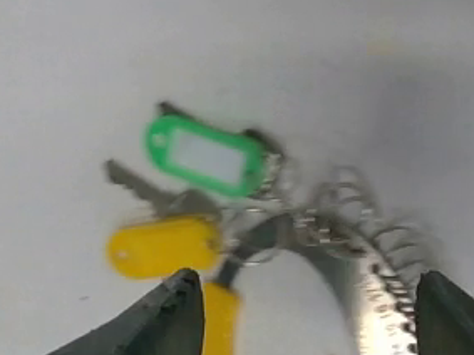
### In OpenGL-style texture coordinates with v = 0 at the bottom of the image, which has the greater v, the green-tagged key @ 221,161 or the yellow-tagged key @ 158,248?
the green-tagged key

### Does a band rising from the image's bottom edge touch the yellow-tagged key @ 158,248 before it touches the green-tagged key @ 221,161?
yes

